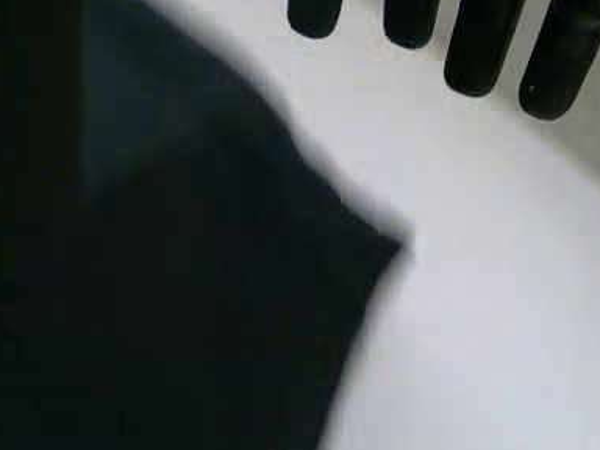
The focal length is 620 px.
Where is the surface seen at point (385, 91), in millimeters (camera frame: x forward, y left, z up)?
(577, -80, 126)

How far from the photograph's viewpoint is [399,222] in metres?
0.481

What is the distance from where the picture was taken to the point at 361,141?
520 mm

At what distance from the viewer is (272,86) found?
506 mm

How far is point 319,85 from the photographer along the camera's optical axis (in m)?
0.538

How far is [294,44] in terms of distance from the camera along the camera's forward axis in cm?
55.7

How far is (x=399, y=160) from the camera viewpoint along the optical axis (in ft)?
1.731

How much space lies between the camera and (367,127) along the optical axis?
0.533 metres

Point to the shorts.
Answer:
(97, 352)

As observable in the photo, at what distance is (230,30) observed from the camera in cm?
52.5

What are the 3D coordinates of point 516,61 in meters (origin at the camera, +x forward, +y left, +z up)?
(0.629, -0.225, 0.170)
